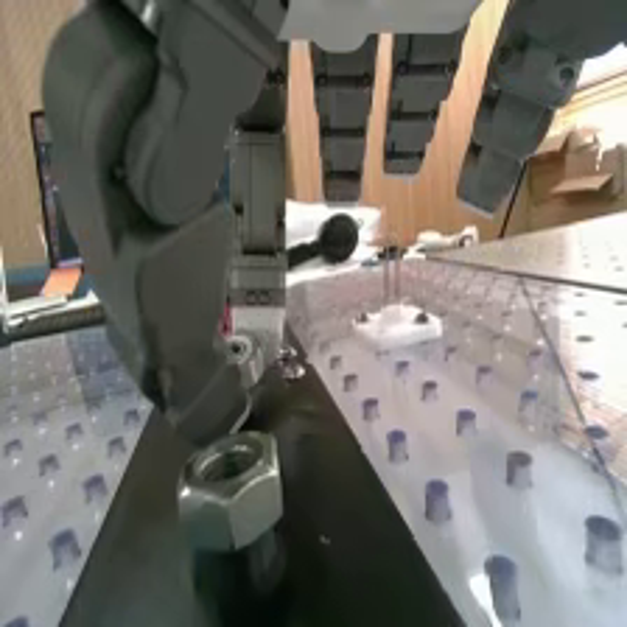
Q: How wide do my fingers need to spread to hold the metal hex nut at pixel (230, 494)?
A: about 0.7 inches
